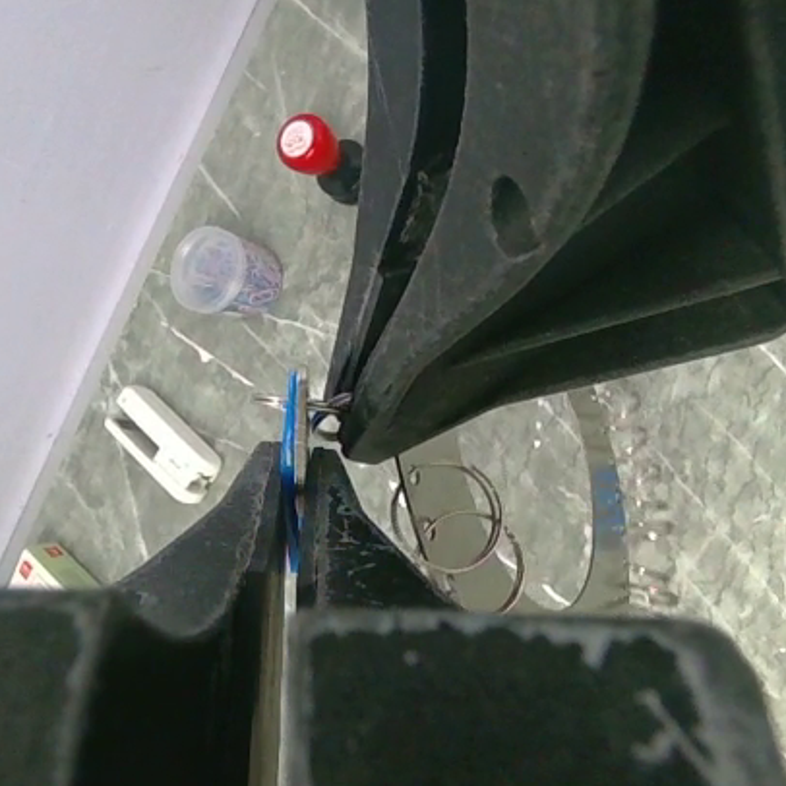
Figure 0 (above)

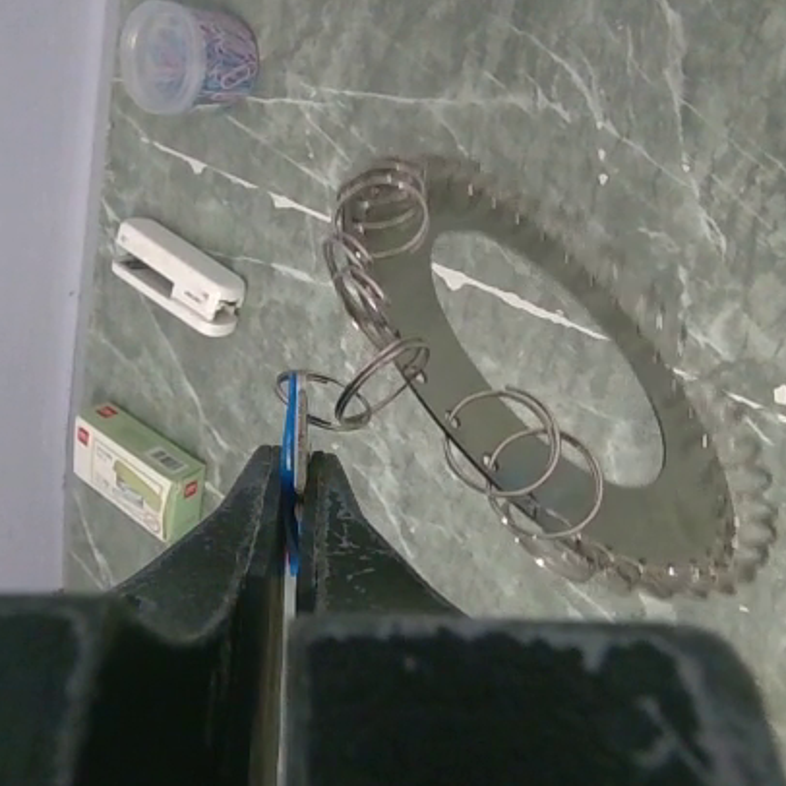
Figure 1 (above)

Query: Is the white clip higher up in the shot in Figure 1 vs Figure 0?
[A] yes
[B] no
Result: [A]
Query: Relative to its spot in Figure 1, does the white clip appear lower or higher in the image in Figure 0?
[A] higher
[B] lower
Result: [B]
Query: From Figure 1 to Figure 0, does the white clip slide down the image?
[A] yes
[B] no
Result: [A]
